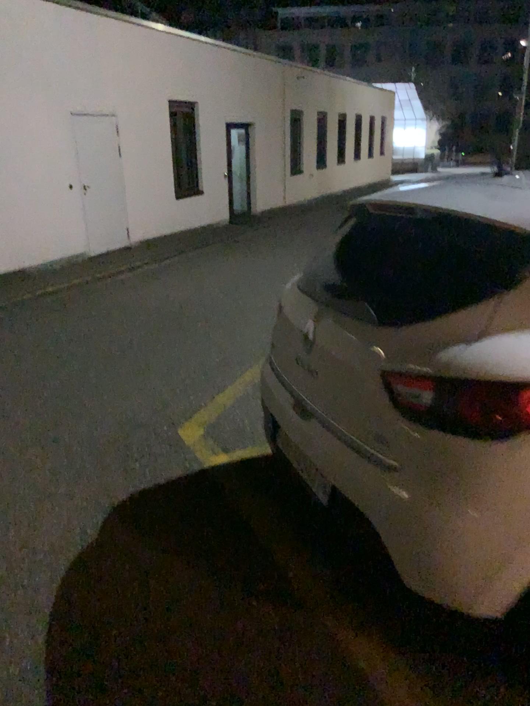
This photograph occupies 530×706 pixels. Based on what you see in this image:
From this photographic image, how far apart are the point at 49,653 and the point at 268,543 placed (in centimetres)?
90

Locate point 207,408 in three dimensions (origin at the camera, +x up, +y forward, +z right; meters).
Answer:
(-0.41, 3.78, -0.37)

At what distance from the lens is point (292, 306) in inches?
87.9

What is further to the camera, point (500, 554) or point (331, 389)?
point (331, 389)

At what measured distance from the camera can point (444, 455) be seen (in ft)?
4.74

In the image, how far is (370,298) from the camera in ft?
5.89

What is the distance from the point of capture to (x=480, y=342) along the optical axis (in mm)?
1469

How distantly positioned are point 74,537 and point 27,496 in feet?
1.62

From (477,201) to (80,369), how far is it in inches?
142

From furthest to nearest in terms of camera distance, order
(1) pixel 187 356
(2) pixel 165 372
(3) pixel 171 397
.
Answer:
(1) pixel 187 356, (2) pixel 165 372, (3) pixel 171 397

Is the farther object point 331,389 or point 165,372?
point 165,372

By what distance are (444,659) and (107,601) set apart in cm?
117

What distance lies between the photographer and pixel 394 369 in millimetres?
1586

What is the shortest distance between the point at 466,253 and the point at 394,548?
831mm

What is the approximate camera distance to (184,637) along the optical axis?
195 centimetres

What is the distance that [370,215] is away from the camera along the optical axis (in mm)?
2242

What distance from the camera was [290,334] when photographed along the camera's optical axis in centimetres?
227

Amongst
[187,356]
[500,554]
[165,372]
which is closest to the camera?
[500,554]

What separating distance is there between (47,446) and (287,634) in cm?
199

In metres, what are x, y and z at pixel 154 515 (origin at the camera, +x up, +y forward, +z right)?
(-0.77, 2.66, -0.49)

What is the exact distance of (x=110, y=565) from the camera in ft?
7.62

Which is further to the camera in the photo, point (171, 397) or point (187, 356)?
point (187, 356)

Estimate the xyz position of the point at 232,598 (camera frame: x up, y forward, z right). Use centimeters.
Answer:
(-91, 212, -12)
